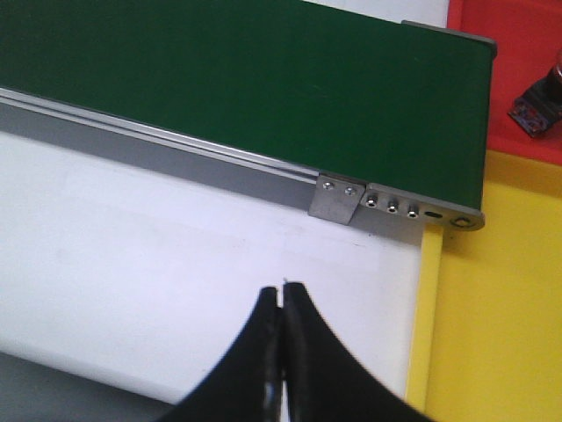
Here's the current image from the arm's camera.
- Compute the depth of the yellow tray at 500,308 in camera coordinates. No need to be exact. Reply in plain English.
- The yellow tray at 500,308 sits about 328 mm away.
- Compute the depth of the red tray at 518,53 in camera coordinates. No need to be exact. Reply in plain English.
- The red tray at 518,53 sits about 438 mm away.
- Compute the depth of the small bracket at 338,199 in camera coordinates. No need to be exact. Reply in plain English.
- The small bracket at 338,199 sits about 315 mm away.
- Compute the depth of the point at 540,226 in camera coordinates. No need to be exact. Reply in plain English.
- The point at 540,226 sits about 357 mm away.
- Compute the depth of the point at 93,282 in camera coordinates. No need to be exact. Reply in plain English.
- The point at 93,282 sits about 326 mm away.
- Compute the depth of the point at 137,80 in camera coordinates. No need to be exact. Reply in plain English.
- The point at 137,80 sits about 318 mm away.
